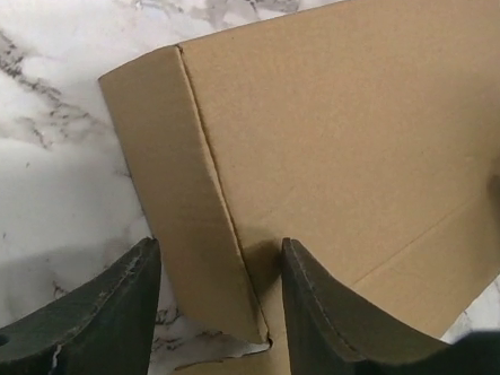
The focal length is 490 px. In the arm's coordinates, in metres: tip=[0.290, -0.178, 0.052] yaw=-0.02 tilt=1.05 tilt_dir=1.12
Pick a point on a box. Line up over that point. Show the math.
Box: at (319, 124)
Where the gripper would land: (218, 249)
Error right in the picture ≈ 0.030 m
Error up in the picture ≈ 0.040 m
Picture right, in the arm's axes = (cos(yaw), sin(yaw)) = (cos(-0.02), sin(-0.02)) = (1.000, -0.020)
Picture up, in the arm's axes = (-sin(yaw), cos(yaw)) = (0.020, 1.000)
Move = error right × picture right + error up × picture up = 0.030 × (1.000, -0.020) + 0.040 × (0.020, 1.000) = (0.031, 0.039) m
Goal = tip + move = (0.290, -0.178) + (0.031, 0.039) = (0.321, -0.139) m
Distance to move = √(0.031² + 0.039²) = 0.050 m
Lined up before the move (within 0.02 m)? 0.050 ≥ 0.02, so no
